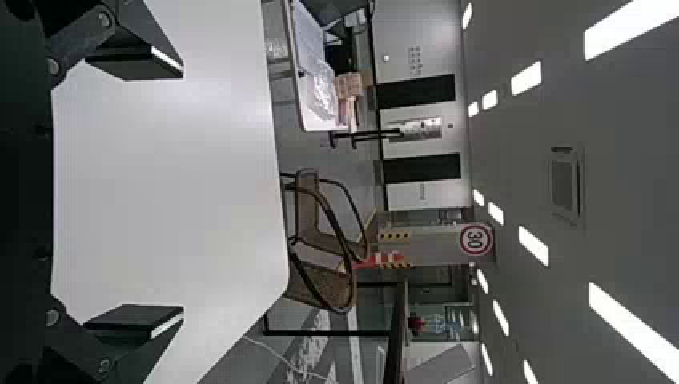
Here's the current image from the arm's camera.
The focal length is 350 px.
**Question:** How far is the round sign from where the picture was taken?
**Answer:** Around 4.67m.

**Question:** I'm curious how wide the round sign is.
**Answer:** Around 0.42m.

